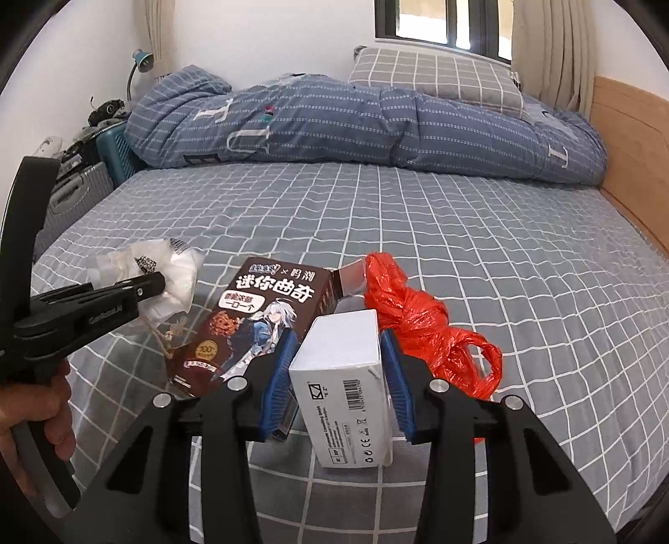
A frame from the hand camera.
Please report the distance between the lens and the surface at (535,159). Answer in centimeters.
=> 56.2 cm
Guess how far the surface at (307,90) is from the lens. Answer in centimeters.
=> 56.9 cm
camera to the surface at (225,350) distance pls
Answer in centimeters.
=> 17.2 cm
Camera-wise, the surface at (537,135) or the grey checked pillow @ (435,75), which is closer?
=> the surface at (537,135)
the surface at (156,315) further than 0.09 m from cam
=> yes
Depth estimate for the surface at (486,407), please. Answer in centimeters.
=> 6.4 cm
